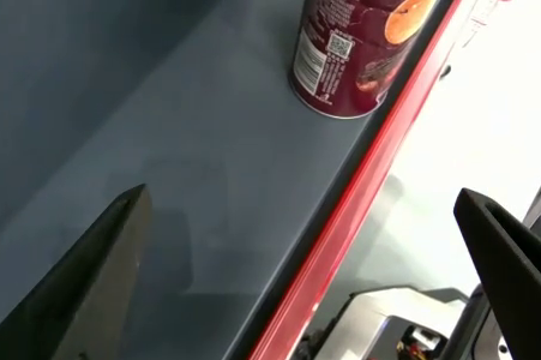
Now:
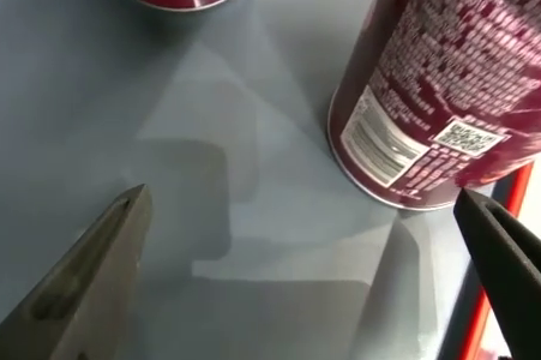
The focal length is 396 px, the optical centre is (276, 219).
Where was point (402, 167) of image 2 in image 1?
[318, 74]
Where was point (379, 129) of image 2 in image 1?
[306, 48]
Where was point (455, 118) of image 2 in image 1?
[331, 31]
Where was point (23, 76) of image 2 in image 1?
[114, 18]
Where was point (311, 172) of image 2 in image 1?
[274, 87]
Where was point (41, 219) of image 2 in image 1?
[115, 90]
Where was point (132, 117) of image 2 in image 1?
[175, 46]
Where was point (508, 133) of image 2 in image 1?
[353, 40]
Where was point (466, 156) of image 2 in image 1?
[342, 60]
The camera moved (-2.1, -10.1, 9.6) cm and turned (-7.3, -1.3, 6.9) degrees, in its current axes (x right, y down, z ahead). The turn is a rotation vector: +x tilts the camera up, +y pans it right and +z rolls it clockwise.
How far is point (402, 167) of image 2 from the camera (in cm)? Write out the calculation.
Match in image 1: (318, 74)
Lens distortion: small
Corrected for the turn = (318, 74) rotated by (7.3, 1.3, -6.9) degrees = (308, 8)
Parallax in y = 8 - 167 = -159 px
Pixels from centre = 8 - 219 = -211 px
Depth = (focal length * move down - pixels from centre * move ahead) / parallax = (396 * (-10.1) - (-211) * 9.6) / (-159) = (-3999.6 - (-2025.6)) / (-159) = -1974 / (-159) = 12.4 cm
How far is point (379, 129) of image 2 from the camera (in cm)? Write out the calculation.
Match in image 1: (306, 48)
Lens distortion: small
Corrected for the turn = (306, 48) rotated by (7.3, 1.3, -6.9) degrees = (292, -19)
Parallax in y = -19 - 129 = -148 px
Pixels from centre = -19 - 219 = -238 px
Depth = (focal length * move down - pixels from centre * move ahead) / parallax = (396 * (-10.1) - (-238) * 9.6) / (-148) = (-3999.6 - (-2284.8)) / (-148) = -1714.8 / (-148) = 11.6 cm
